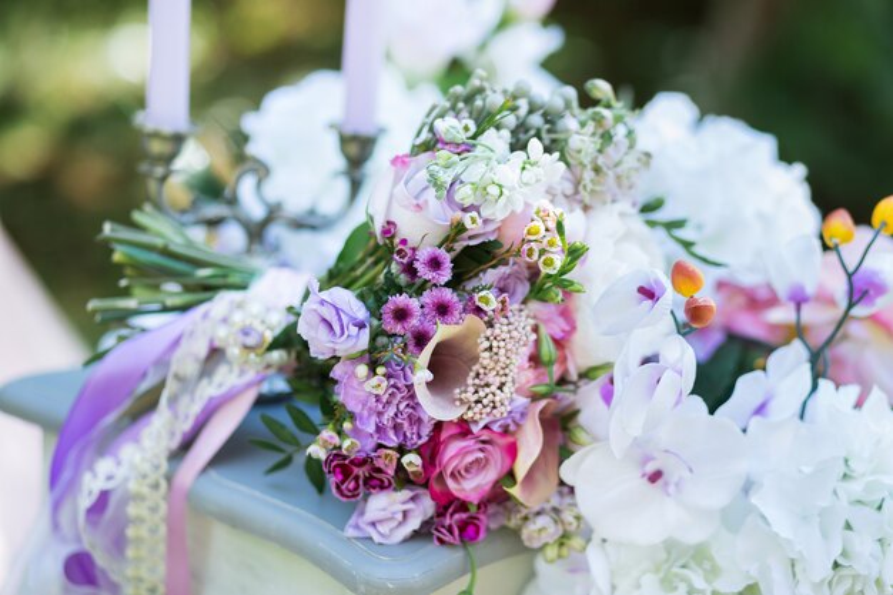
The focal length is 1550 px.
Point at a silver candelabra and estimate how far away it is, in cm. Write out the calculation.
Location: (228, 201)
Edges: (146, 181), (357, 190)
Apparent size = √((357 - 146)² + (190 - 181)²) = 211 px
True size ≈ 15.8 cm
Distance = focal length · true size / apparent size = 1550 · 15.8 / 211 = 116.1 cm
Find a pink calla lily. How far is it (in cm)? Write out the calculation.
Location: (447, 367)
Edges: (430, 414), (467, 316)
Apparent size = √((467 - 430)² + (414 - 316)²) = 105 px
True size ≈ 6.2 cm
Distance = focal length · true size / apparent size = 1550 · 6.2 / 105 = 91.5 cm
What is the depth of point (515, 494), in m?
0.927
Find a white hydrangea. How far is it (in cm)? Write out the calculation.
Location: (321, 156)
Edges: (271, 238), (388, 70)
Apparent size = √((388 - 271)² + (238 - 70)²) = 205 px
True size ≈ 17.2 cm
Distance = focal length · true size / apparent size = 1550 · 17.2 / 205 = 130.0 cm
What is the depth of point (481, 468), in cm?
92.2
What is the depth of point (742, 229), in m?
1.129
